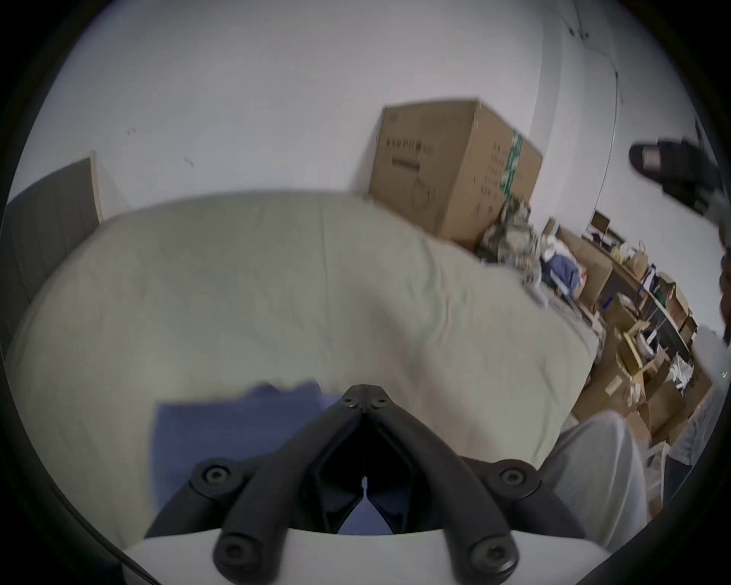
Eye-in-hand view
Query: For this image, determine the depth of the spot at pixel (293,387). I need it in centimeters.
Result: approximately 21.0 cm
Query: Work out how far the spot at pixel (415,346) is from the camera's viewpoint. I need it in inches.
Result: approximately 11.6 in
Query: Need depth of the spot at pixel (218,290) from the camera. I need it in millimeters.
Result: approximately 296 mm
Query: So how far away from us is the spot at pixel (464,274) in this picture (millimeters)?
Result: approximately 516 mm
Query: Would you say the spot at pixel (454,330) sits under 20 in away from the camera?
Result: yes
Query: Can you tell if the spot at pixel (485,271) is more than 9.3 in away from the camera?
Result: yes
